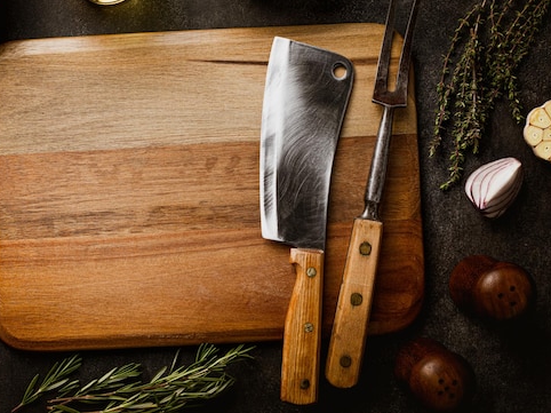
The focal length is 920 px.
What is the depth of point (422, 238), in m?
0.786
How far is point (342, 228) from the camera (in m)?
0.785
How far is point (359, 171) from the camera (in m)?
0.785
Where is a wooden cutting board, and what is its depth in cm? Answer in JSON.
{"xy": [166, 189], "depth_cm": 78.9}
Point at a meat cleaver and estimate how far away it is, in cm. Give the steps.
Pixel: (301, 188)
Endpoints: (301, 404), (304, 44)
Span in the image = √((304 − 301)² + (404 − 44)²) = 360 px
Actual span ≈ 30.2 cm
Depth = focal length × actual span / span in the image = 920 × 30.2 / 360 = 77.2 cm
